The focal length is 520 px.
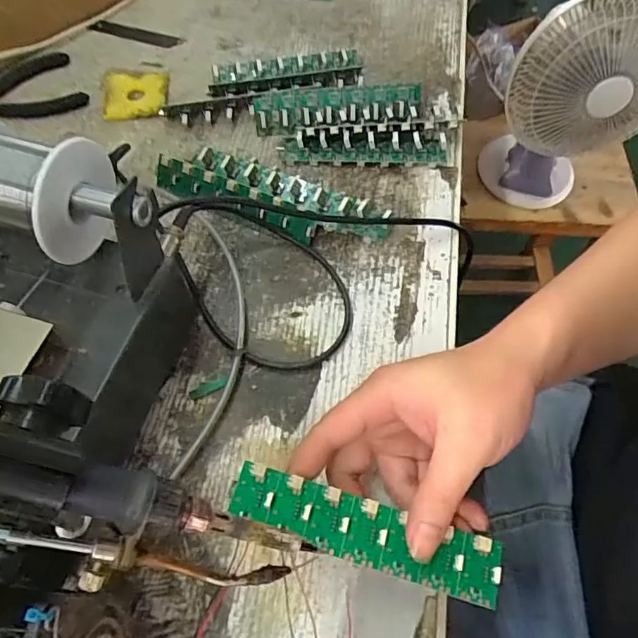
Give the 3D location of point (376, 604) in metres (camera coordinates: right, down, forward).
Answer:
(0.031, 0.154, 0.281)

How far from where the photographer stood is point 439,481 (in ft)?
0.824

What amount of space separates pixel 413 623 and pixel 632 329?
23.2 cm

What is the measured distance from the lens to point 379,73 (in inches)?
19.05

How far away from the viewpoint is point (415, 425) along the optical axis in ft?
0.874

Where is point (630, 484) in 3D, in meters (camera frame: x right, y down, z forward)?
(0.219, 0.116, 0.365)

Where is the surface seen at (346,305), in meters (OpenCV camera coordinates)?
(0.019, -0.009, 0.371)

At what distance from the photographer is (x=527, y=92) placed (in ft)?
2.003

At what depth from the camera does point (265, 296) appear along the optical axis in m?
0.375

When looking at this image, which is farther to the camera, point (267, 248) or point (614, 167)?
point (614, 167)

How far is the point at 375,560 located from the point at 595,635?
20.7 cm

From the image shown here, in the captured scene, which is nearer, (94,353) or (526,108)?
(94,353)

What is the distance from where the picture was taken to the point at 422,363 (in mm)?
278

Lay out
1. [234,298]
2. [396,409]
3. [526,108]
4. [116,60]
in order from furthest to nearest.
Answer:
[526,108] → [116,60] → [234,298] → [396,409]

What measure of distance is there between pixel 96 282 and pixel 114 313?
0.95 inches

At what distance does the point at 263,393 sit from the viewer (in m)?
0.340

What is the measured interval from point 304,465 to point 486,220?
640mm

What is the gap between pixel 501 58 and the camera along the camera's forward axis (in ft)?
3.492

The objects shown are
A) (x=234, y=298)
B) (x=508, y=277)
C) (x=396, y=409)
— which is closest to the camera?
(x=396, y=409)

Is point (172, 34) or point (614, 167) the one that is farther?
point (614, 167)

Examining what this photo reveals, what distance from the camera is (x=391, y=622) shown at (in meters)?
0.277

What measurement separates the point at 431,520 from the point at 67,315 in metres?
0.219

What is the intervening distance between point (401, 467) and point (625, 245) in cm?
21.4
